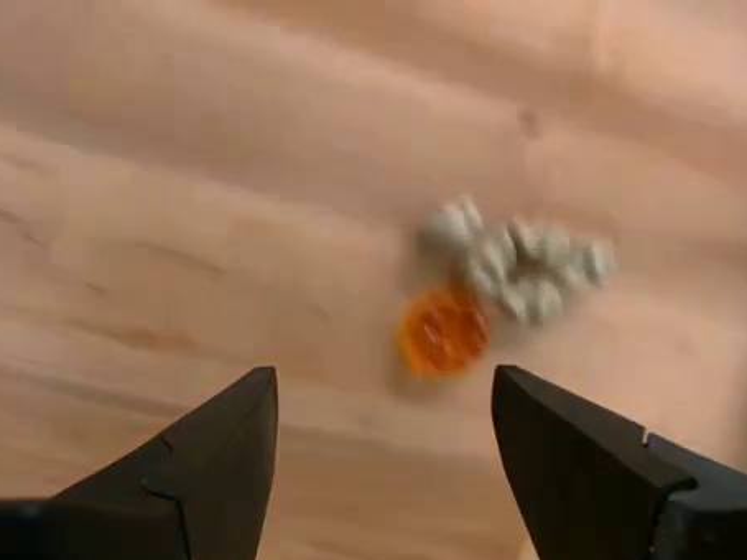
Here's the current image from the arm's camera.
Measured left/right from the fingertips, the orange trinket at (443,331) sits 1.7 centimeters to the right.
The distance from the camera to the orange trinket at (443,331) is 14.8 centimeters.
